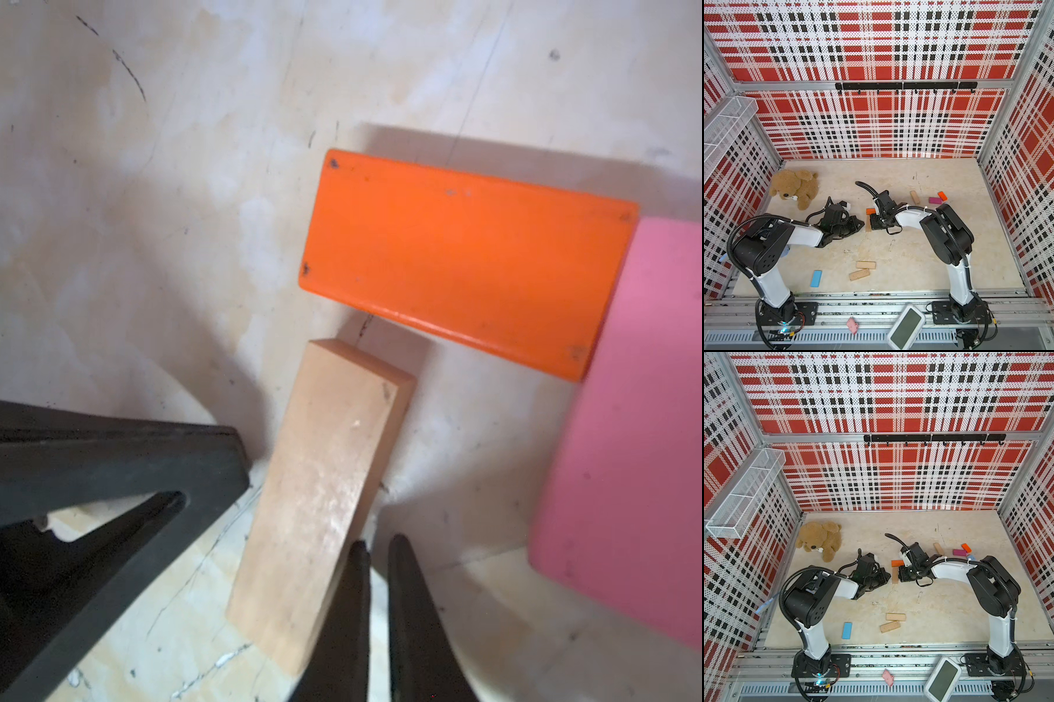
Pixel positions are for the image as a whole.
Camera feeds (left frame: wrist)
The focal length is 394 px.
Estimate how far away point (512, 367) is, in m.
0.084
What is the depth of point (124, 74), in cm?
12.9
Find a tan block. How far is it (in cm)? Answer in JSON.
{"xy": [329, 486], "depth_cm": 8.9}
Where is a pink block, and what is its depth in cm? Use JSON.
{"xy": [688, 424], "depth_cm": 6.1}
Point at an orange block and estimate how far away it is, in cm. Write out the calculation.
Position in the image: (467, 262)
Edge pixels: (317, 196), (612, 295)
Size in the image = √((612 - 317)² + (295 - 196)²) = 311 px
Real size ≈ 5.9 cm
Distance from the camera = focal length × real size / size in the image = 394 × 5.9 / 311 = 7.5 cm
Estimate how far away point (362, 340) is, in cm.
9.9
